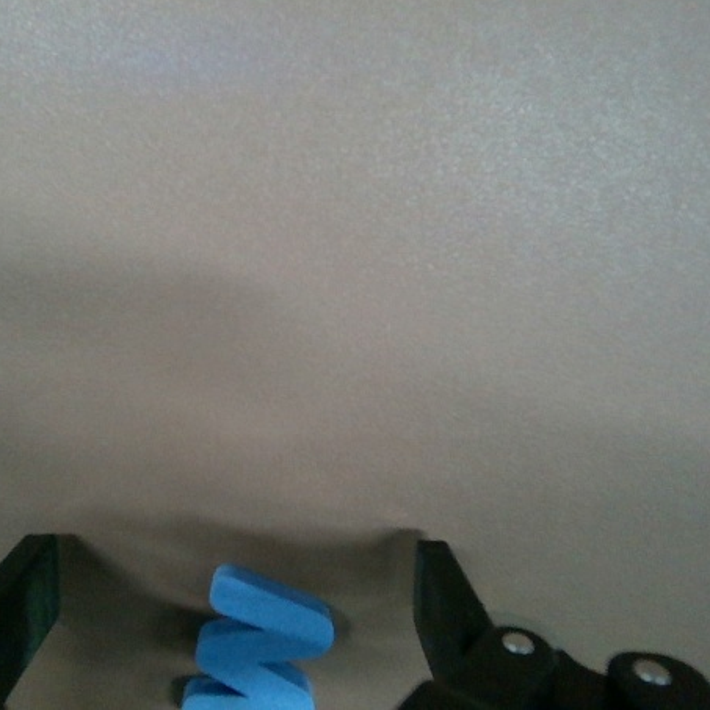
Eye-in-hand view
Say how far the tool tip is from the blue letter seen at column 264, row 633. Use centimetres. Don't use digits.
Three centimetres.
